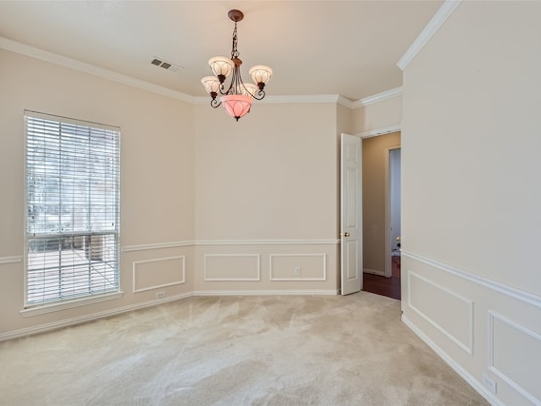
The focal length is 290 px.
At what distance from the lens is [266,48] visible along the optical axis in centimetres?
310

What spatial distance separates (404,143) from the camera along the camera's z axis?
3.33 m

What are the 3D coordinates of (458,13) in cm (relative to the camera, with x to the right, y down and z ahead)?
(152, -153, 231)

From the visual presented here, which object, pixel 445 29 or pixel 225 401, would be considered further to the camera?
pixel 445 29

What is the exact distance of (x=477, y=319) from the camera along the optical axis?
83.7 inches

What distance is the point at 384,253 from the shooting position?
5.61 meters

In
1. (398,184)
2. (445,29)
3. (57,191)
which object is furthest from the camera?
(398,184)

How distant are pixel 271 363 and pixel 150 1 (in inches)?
127

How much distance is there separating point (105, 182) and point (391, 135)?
4891 millimetres

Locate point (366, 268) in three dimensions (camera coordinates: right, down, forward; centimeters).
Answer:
(197, 135, 591)

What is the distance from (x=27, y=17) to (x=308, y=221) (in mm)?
3865

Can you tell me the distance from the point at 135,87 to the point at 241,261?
2.86m

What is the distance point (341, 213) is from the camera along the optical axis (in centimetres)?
447

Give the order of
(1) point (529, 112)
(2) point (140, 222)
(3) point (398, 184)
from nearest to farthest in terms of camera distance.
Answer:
(1) point (529, 112) → (2) point (140, 222) → (3) point (398, 184)

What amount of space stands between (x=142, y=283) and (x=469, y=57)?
4330 mm

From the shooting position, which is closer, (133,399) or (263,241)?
(133,399)

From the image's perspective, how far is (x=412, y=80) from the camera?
315 cm

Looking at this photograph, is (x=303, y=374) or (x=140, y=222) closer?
(x=303, y=374)

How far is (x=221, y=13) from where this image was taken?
257 cm

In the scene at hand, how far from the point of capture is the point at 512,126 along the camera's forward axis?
1797 millimetres

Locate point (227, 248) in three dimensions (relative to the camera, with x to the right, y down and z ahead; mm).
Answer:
(-657, 705, 4496)

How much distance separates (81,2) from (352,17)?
2.31 metres

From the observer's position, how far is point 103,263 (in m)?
3.65
